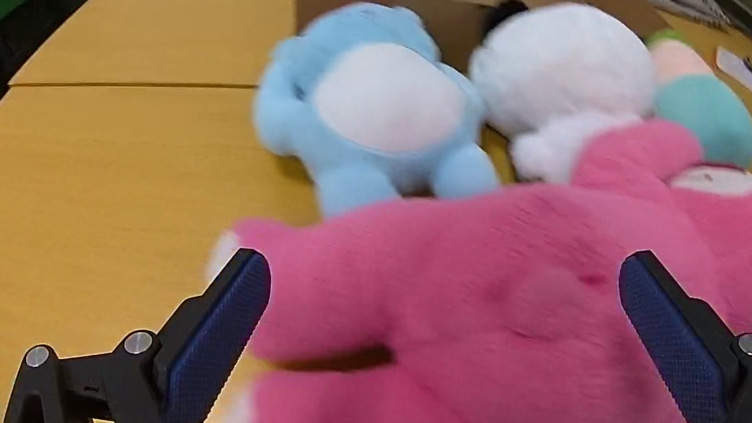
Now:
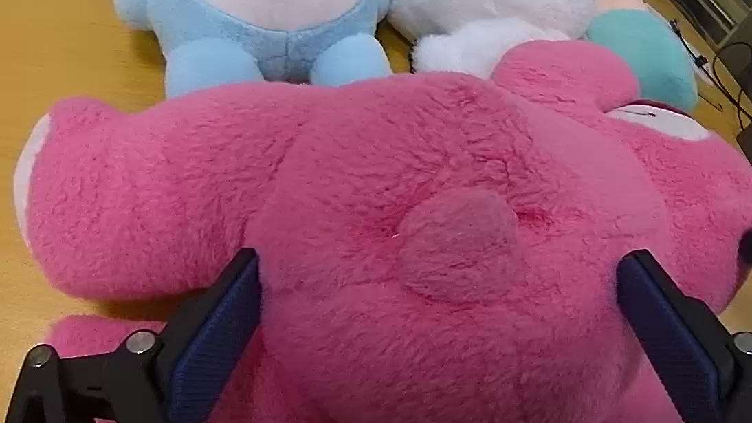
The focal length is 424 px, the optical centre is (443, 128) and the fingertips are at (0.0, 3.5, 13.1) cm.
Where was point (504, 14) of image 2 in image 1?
[580, 109]
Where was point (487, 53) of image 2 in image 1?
[570, 145]
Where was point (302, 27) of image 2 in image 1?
[420, 147]
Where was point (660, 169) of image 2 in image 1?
[709, 226]
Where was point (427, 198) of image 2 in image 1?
[523, 276]
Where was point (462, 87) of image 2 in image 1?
[541, 198]
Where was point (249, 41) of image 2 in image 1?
[382, 164]
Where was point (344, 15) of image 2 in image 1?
[452, 133]
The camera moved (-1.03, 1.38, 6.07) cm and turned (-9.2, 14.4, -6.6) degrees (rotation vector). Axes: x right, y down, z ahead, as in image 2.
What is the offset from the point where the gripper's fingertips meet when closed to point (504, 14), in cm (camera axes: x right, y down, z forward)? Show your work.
In image 1: (580, 109)
Lens distortion: too large to triangulate
Depth by eye: about 25.4 cm
Right of the camera: about 3.8 cm
Down from the camera: about -7.0 cm
From the fingertips = (right, down, depth) - fingertips = (3.8, -7.0, 25.4) - (0.0, 3.5, 13.1) = (3.8, -10.5, 12.3) cm
Would the fingertips close on that exact spot? no
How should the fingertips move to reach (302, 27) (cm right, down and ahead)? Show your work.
In image 1: (420, 147)
Lens distortion: too large to triangulate
Depth by eye: about 19.6 cm
Right of the camera: about -6.9 cm
Down from the camera: about -5.0 cm
From the fingertips = (right, down, depth) - fingertips = (-6.9, -5.0, 19.6) - (0.0, 3.5, 13.1) = (-6.9, -8.5, 6.5) cm
Would the fingertips close on that exact spot? no
